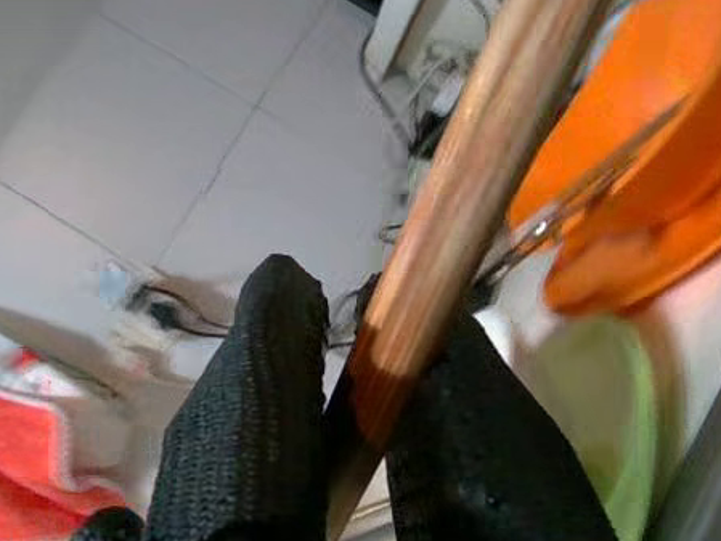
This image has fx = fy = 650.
Of the two, the spot at pixel (x=366, y=418) and the spot at pixel (x=37, y=511), which one is farther back?

spot at pixel (x=37, y=511)

Tell me which of the spot at pixel (x=537, y=414) and the spot at pixel (x=611, y=373) sits nearer to the lens.

spot at pixel (x=537, y=414)

How far is the spot at pixel (x=16, y=243) from me, looking through this camera in cm?

84.5

Which is the far one, the spot at pixel (x=689, y=414) or the spot at pixel (x=339, y=7)?

spot at pixel (x=339, y=7)

Please compute the straight-line distance between the spot at pixel (x=16, y=243) and the spot at pixel (x=366, y=418). Use cm.

90.4

I want to know how far the spot at pixel (x=37, y=511) is from the spot at pixel (x=611, y=373). Use cm.

74.6

What's the 3D distance the spot at pixel (x=339, y=7) to the spot at pixel (x=689, y=414) in cm?

82.1

